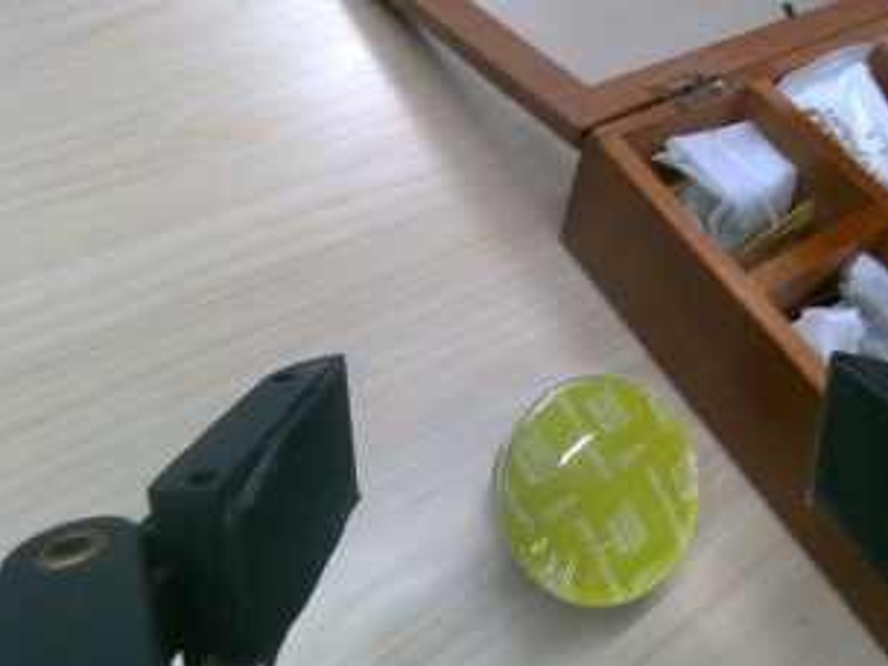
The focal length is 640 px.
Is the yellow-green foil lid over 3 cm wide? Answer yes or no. Yes.
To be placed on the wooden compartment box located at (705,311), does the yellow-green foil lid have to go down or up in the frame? up
